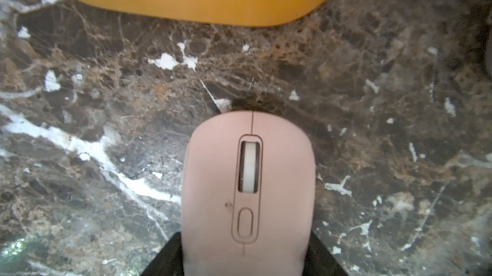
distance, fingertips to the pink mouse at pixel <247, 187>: 0.04 m
